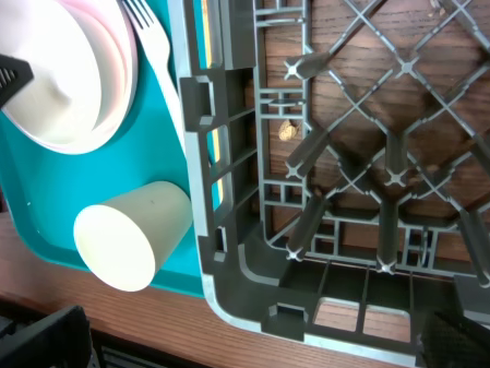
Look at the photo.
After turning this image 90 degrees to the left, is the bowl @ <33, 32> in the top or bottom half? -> Bottom
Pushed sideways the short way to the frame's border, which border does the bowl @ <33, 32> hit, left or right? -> Left
